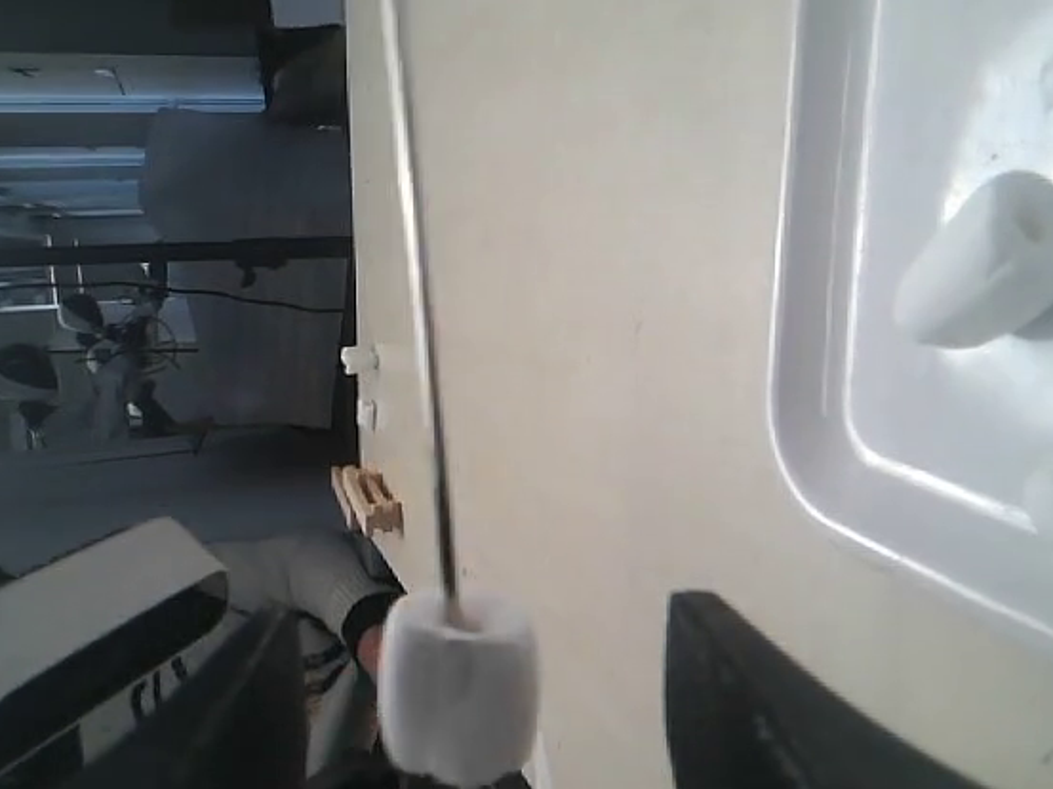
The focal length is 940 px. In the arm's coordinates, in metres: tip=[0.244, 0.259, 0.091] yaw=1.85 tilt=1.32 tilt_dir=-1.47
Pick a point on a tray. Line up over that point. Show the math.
Tray: pixel (819, 382)
Where the gripper would land: right of the picture
Error right in the picture ≈ -0.079 m
Error up in the picture ≈ 0.025 m
Picture right, in the arm's axes = (cos(yaw), sin(yaw)) = (cos(1.85), sin(1.85)) = (-0.276, 0.961)
Picture up, in the arm's axes = (-sin(yaw), cos(yaw)) = (-0.961, -0.276)
Move = error right × picture right + error up × picture up = -0.079 × (-0.276, 0.961) + 0.025 × (-0.961, -0.276) = (-0.002, -0.083) m
Target = tip + move = (0.244, 0.259) + (-0.002, -0.083) = (0.242, 0.176) m
Distance to move = √((-0.002)² + (-0.083)²) = 0.083 m
Lined up before the move (within 0.02 m)? 0.083 ≥ 0.02, so no
